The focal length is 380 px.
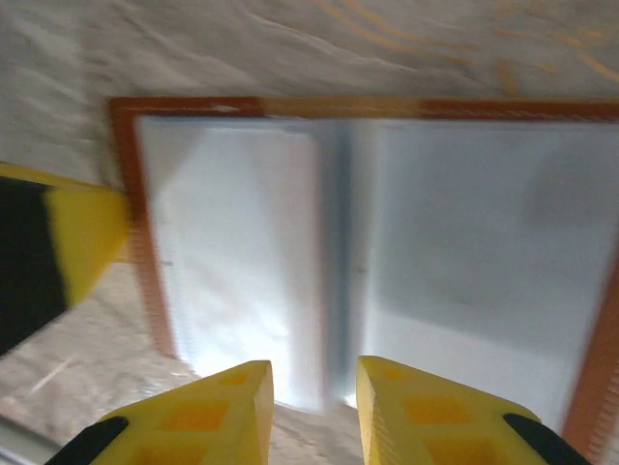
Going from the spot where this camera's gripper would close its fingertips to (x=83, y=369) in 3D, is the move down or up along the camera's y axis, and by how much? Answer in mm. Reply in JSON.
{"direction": "down", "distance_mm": 34}

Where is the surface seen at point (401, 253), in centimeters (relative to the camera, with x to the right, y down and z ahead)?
(2.6, 0.6, 10.6)

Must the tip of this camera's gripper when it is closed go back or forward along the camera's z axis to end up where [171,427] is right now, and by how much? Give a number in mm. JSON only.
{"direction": "back", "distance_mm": 27}

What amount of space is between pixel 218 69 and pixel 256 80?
13mm

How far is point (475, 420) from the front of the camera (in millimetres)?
62

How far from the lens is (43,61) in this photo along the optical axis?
0.425ft

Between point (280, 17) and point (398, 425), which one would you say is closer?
point (398, 425)

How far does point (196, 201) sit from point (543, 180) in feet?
0.314

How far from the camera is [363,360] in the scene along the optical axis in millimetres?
87

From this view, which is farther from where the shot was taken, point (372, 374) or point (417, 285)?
point (417, 285)

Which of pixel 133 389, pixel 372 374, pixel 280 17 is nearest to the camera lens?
pixel 372 374

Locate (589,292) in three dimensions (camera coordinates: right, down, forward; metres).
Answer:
(0.072, 0.015, 0.096)

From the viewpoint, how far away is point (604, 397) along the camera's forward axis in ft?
0.352

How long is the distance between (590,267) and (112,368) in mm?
197

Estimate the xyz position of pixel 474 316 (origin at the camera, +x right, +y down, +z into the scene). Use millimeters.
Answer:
(46, 23, 106)

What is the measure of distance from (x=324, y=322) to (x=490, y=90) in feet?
0.253

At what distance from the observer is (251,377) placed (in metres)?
0.079

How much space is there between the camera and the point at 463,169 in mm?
96

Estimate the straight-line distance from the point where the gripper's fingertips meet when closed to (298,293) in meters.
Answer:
0.028

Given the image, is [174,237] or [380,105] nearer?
[380,105]

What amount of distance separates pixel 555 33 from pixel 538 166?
29mm

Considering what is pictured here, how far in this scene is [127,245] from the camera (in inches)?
5.80

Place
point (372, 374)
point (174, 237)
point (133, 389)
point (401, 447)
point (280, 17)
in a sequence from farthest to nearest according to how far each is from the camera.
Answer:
point (133, 389) > point (174, 237) > point (280, 17) > point (372, 374) > point (401, 447)

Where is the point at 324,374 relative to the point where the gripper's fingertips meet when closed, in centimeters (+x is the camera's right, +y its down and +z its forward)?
(0.3, 1.0, 2.9)

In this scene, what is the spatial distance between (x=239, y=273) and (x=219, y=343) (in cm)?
3.2

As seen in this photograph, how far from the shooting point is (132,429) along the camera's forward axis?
0.199 feet

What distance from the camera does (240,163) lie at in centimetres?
10.7
